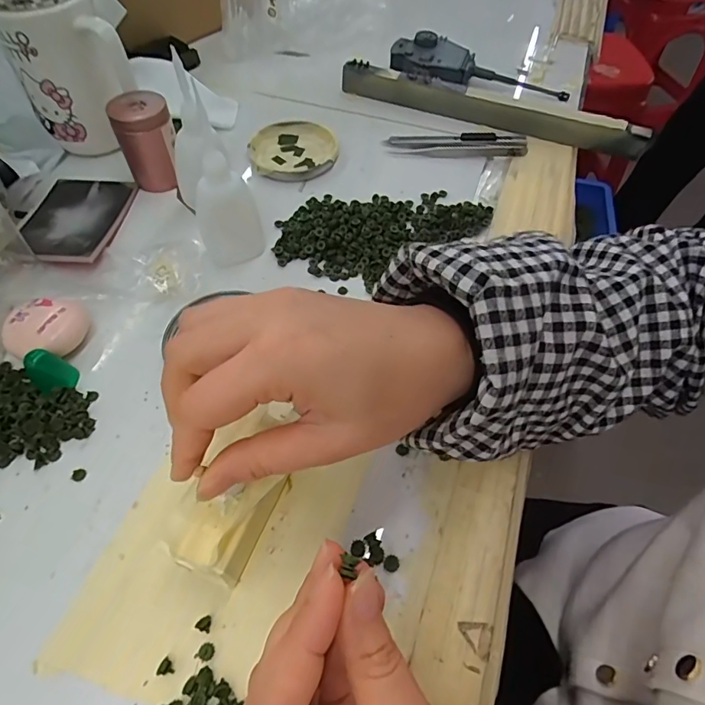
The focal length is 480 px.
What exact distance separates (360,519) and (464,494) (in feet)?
0.195

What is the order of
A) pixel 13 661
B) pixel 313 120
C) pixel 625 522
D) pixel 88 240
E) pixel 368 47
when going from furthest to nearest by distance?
pixel 368 47 → pixel 313 120 → pixel 625 522 → pixel 88 240 → pixel 13 661

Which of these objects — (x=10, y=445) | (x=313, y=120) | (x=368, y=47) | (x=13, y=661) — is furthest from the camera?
(x=368, y=47)

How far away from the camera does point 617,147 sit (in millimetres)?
435

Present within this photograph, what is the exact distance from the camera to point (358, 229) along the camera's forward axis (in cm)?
36.3

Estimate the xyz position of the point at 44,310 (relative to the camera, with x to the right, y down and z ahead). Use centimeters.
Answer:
(-19.6, -2.7, 30.3)

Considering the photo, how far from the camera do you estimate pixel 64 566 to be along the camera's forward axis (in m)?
0.241

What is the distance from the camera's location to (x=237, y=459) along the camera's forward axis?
0.644 ft

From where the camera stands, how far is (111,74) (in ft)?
1.232

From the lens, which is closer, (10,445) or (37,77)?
(10,445)

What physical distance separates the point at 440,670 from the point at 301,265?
0.875 feet

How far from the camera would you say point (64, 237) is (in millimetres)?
358

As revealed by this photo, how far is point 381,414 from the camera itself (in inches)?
7.41

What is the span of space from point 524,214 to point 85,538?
395 millimetres

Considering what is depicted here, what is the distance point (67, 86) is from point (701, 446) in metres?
0.630

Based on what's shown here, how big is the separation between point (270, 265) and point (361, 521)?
19.9 centimetres

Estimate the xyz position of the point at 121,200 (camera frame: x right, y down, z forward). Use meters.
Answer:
(-0.191, -0.125, 0.392)

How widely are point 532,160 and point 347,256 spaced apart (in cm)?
20.8

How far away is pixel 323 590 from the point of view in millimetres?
151

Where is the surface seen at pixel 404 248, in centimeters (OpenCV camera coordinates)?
(2.5, -4.9, 22.4)

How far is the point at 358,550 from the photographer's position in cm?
24.5

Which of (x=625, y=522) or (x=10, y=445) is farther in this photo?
(x=625, y=522)

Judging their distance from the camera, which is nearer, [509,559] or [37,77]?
[509,559]
